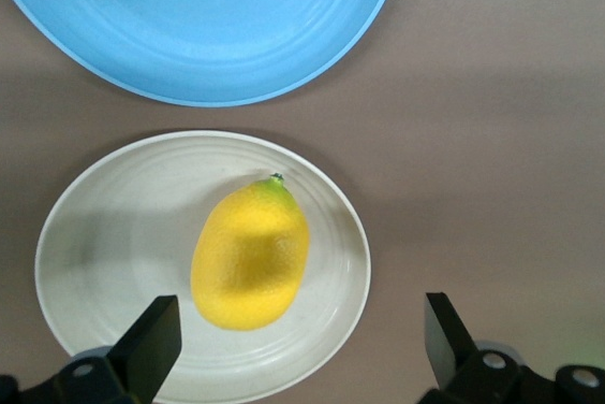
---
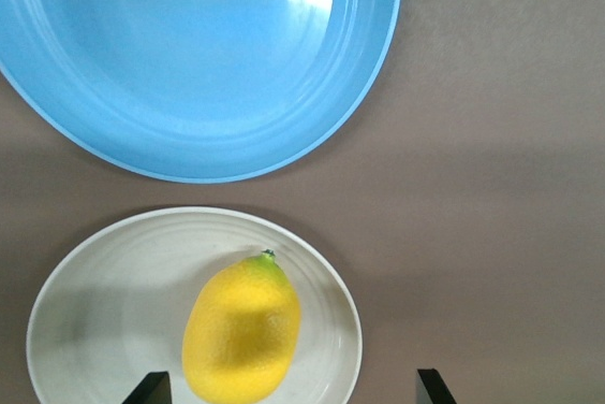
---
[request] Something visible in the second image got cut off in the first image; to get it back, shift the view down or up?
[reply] up
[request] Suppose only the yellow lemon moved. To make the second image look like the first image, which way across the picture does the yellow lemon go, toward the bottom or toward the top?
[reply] toward the top
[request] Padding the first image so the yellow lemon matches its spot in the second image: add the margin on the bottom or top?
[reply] top
